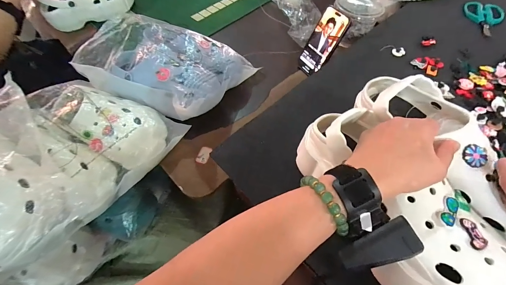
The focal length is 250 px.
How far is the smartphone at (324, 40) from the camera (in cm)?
61.8
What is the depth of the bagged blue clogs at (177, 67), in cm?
57.9
